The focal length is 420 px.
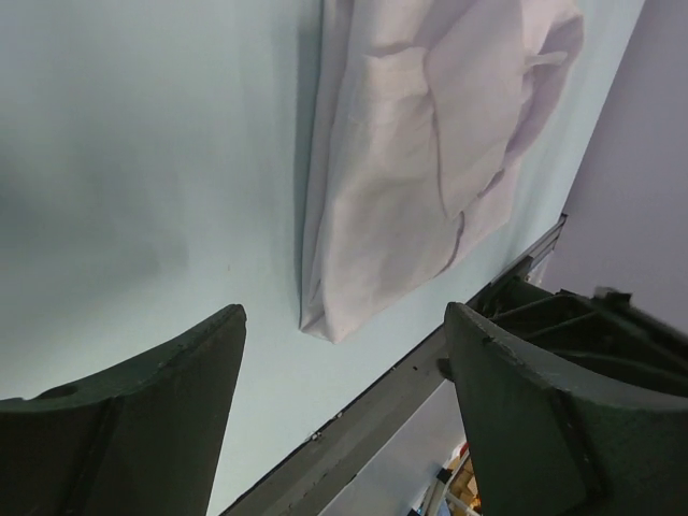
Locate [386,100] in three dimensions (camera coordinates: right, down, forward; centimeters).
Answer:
(1.5, -6.3, 16.3)

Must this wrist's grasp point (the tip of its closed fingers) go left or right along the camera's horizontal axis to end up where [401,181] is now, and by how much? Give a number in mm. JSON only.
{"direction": "right", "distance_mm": 28}

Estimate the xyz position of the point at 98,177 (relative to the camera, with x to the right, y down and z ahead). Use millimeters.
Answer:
(-74, -25, 124)

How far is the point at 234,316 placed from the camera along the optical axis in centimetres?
13.5

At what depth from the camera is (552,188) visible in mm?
636

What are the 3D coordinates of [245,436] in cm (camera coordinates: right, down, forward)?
(-6.0, 10.3, 24.6)

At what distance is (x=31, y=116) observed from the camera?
0.105 m

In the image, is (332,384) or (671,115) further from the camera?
(671,115)

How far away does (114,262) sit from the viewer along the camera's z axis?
5.44 inches

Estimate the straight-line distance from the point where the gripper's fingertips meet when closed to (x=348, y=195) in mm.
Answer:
58

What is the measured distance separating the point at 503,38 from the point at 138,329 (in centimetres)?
20.0

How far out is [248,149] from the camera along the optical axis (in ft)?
0.534

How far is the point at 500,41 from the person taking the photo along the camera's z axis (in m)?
0.192

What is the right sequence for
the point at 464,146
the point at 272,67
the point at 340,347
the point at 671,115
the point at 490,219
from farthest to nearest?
the point at 671,115 > the point at 490,219 > the point at 340,347 > the point at 464,146 > the point at 272,67

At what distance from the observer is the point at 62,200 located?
11.8cm

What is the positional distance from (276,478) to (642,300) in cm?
78.9

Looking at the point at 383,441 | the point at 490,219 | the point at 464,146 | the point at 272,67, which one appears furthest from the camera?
the point at 383,441

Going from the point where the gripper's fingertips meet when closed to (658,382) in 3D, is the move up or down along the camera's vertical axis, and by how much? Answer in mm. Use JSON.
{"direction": "down", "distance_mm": 35}

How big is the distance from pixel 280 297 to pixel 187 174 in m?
0.088

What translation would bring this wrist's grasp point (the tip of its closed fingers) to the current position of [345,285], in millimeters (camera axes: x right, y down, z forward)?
(1, -5, 74)

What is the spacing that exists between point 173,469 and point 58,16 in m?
0.110

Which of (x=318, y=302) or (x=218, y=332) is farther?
(x=318, y=302)

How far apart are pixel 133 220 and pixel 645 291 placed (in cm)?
90.2

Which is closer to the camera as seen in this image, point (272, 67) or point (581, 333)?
point (272, 67)

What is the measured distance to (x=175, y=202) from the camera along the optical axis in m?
0.147

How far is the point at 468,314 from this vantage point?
126 millimetres

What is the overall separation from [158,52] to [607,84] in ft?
2.403
